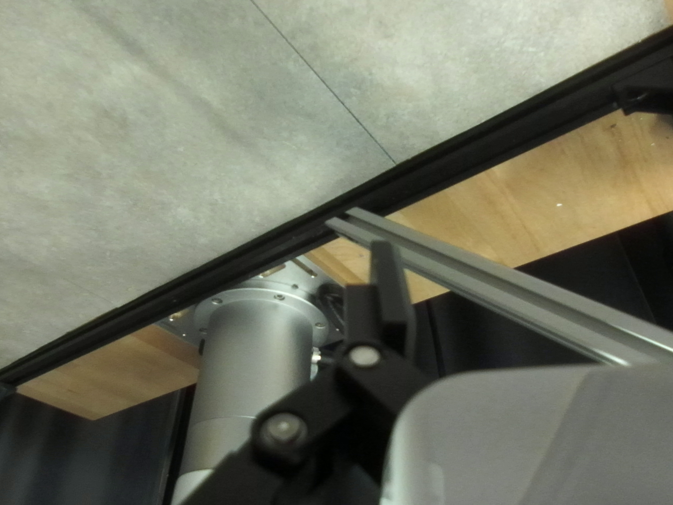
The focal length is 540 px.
I'm trying to figure out if the surface at (210, 286) or the surface at (63, 106) is closer to the camera. Which?
the surface at (63, 106)
What is the direct line distance between the surface at (393, 359) and the surface at (63, 106)? Write numbers in words.
twenty-nine centimetres
The surface at (393, 359) — depth? Write numbers in words.
eleven centimetres
depth from camera for the surface at (186, 223)
Write numbers in words.
thirty-nine centimetres
Which of the surface at (315, 263) or the surface at (22, 95) is the shorter distance from the camera?
the surface at (22, 95)
Find the depth of the surface at (265, 216). Write numbers in words.
thirty-eight centimetres
Estimate, in the real 3D scene, the distance from the surface at (186, 223) to the surface at (210, 286). Write numbers in words.
six centimetres
